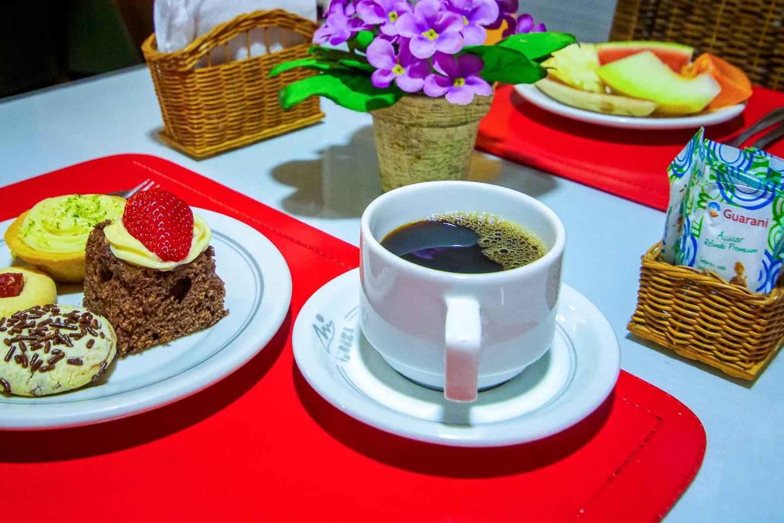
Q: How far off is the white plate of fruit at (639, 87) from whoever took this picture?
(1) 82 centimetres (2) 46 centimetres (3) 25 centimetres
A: 1
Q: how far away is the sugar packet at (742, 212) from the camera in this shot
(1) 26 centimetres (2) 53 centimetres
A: 2
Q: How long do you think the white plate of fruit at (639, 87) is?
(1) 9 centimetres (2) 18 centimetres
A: 2
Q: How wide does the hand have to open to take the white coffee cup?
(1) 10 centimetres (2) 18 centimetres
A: 1
